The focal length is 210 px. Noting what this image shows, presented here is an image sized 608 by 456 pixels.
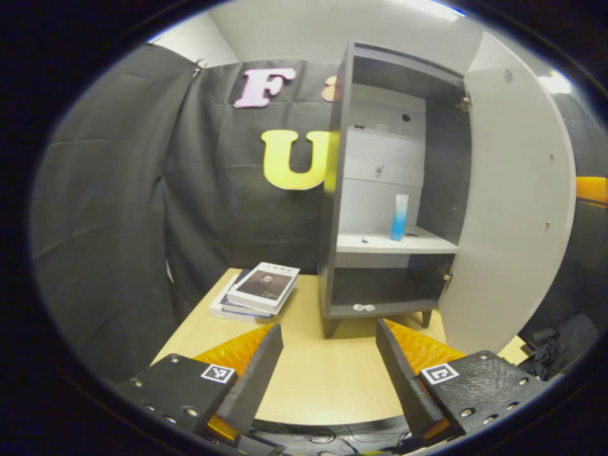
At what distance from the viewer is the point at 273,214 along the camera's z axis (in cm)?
89.1

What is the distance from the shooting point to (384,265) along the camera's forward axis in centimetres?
73.7

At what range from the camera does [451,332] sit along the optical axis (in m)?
0.37

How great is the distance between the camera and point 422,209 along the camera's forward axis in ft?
2.16

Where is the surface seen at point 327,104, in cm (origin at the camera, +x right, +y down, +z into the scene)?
(9.5, -69.3, 81.8)

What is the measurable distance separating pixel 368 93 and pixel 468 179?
0.52 m

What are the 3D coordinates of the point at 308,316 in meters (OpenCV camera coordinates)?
(0.007, 0.350, 0.641)

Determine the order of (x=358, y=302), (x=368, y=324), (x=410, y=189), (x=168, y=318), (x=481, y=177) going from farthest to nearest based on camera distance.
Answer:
(x=168, y=318)
(x=410, y=189)
(x=368, y=324)
(x=358, y=302)
(x=481, y=177)

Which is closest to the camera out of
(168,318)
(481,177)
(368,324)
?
(481,177)

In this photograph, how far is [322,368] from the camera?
40.9 cm

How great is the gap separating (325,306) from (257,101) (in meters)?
1.04

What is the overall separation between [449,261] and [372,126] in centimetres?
58.2

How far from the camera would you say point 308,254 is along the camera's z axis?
0.95 meters

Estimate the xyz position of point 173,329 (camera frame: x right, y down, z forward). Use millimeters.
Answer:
(-702, 578, 759)

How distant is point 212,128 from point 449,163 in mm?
1018

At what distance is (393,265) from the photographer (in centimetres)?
73.6

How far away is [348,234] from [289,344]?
0.41 m

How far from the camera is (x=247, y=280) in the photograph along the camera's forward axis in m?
0.66

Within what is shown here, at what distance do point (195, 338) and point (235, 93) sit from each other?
1209 millimetres

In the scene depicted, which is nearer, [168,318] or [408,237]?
[408,237]

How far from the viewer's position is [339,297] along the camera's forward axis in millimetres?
545
